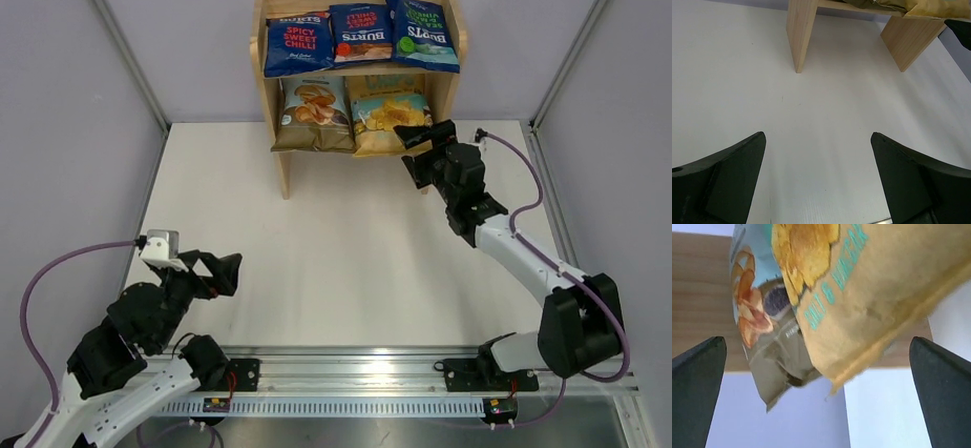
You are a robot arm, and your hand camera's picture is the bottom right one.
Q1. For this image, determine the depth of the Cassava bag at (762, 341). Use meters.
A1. Estimated at 0.328m.

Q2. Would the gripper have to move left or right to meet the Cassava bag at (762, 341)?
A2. From what I can see, left.

